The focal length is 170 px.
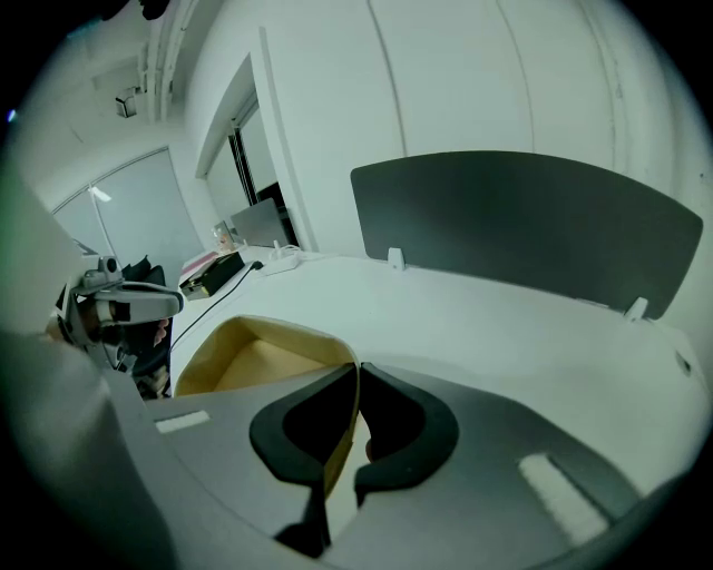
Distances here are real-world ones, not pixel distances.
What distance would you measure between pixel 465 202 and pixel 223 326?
41.7 centimetres

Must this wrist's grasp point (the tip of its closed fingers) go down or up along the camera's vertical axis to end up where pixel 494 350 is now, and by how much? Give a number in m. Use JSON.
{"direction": "down", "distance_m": 0.047}

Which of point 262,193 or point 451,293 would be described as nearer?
point 451,293

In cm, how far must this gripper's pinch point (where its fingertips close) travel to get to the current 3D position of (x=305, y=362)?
6.9

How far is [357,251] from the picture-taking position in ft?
2.100

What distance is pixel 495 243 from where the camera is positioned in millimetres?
260

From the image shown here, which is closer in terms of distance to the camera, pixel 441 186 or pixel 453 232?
pixel 441 186

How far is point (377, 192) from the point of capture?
0.346 meters

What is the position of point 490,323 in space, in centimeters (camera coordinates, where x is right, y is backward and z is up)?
(22.7, -23.7, -6.9)

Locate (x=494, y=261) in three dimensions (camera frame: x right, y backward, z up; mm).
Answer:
(273, -279, 44)

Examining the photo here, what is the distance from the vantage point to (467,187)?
23.8 centimetres

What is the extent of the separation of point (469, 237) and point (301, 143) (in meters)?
0.640

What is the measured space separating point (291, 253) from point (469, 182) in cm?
60.5

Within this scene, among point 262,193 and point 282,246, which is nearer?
point 282,246

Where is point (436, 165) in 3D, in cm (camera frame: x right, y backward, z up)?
(14.0, -24.6, 20.9)

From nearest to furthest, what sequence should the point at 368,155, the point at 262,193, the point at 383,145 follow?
the point at 383,145 < the point at 368,155 < the point at 262,193

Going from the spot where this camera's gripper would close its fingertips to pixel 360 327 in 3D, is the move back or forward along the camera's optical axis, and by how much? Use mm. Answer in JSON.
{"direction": "forward", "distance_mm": 191}

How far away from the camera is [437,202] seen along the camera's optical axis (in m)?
0.285

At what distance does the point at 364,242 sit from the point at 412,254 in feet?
0.447

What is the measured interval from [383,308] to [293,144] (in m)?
0.689

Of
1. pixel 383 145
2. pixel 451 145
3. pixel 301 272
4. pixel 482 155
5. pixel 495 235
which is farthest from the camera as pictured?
pixel 301 272

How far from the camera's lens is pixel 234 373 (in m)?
0.164

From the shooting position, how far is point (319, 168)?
0.526 meters

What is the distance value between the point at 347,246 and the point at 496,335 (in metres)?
0.565

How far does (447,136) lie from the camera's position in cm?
28.1

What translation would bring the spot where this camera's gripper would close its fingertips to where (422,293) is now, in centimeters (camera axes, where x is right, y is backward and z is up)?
(14.5, -23.2, 3.1)

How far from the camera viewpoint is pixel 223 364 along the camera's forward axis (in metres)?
0.166
